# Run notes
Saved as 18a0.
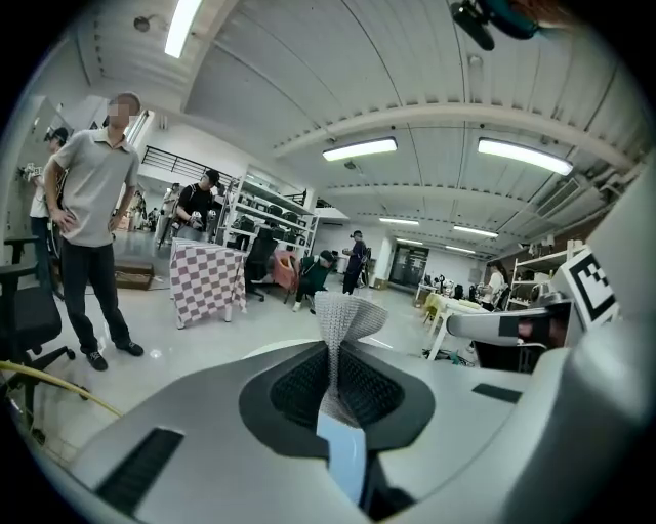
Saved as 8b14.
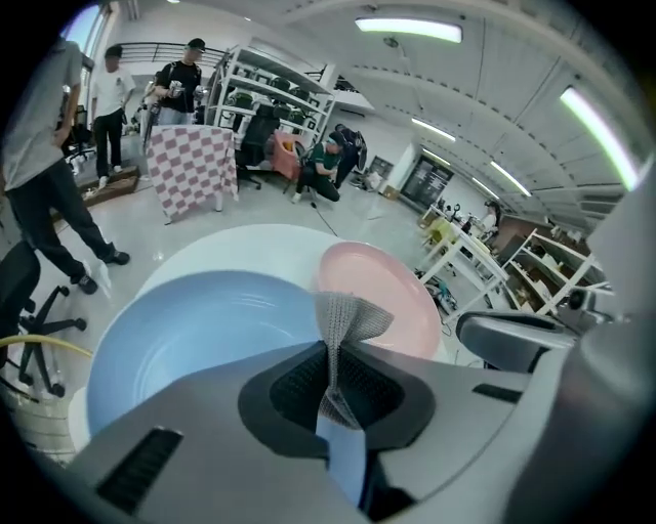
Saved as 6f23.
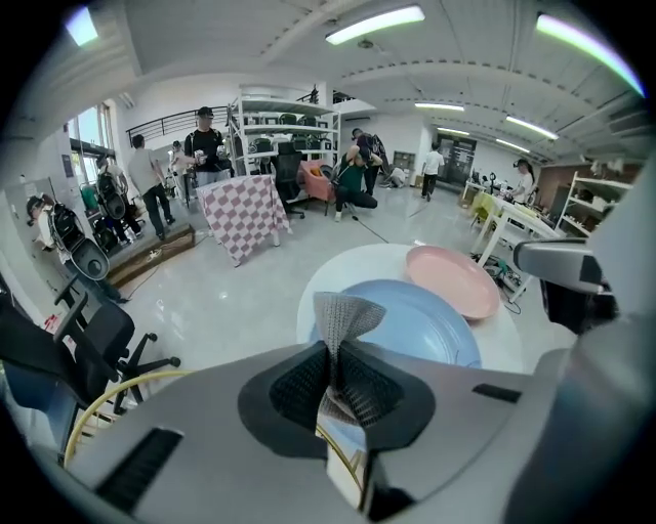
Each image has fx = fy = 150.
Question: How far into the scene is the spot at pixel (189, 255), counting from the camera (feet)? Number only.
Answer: 5.0

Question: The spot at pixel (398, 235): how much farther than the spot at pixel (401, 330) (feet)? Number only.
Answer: 5.5

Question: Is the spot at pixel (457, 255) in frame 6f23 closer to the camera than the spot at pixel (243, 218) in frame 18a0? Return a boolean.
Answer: true

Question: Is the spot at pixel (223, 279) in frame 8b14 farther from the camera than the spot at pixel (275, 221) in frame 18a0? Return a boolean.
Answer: false

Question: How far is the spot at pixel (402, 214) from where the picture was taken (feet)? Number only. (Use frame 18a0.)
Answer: 14.4

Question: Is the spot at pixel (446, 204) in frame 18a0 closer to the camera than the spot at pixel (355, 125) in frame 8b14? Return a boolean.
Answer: true

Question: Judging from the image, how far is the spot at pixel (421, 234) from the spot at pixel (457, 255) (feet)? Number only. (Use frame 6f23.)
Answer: 6.2

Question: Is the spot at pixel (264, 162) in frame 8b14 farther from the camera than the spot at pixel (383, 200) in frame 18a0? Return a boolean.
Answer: false

